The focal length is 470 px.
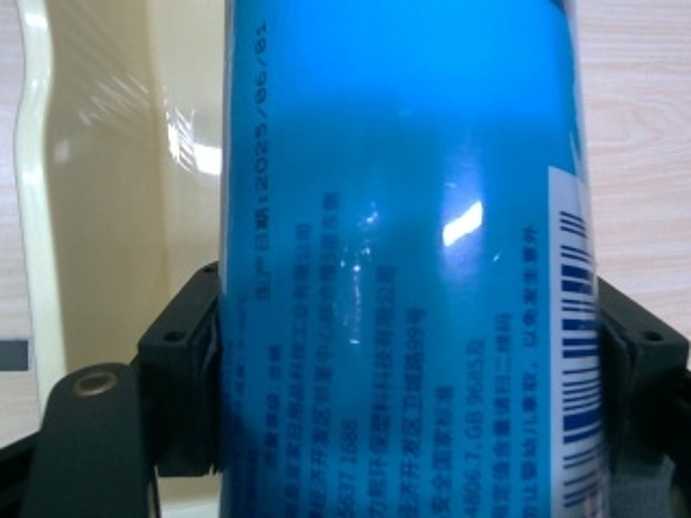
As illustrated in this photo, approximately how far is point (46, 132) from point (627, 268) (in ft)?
1.307

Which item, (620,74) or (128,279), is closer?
(128,279)

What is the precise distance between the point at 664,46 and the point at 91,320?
1.448 ft

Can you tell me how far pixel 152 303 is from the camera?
27.6 cm

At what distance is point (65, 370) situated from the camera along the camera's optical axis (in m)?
0.164

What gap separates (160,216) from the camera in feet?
0.997

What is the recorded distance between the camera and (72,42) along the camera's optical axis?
0.187 metres

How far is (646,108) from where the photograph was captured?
37.0cm

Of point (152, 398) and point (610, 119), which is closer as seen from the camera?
point (152, 398)

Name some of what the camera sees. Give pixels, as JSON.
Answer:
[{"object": "blue barcode", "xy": [575, 324]}]

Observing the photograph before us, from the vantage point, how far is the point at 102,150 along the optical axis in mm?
213

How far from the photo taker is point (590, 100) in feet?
1.185

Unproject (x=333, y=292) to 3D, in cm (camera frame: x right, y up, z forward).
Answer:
(-0.2, -0.4, 6.3)

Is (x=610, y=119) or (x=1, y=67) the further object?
(x=610, y=119)

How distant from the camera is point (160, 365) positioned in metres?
0.069

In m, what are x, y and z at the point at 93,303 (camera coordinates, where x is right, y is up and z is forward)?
(-0.104, -0.018, 0.192)

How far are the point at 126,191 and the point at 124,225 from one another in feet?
0.065

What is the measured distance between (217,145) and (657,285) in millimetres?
363
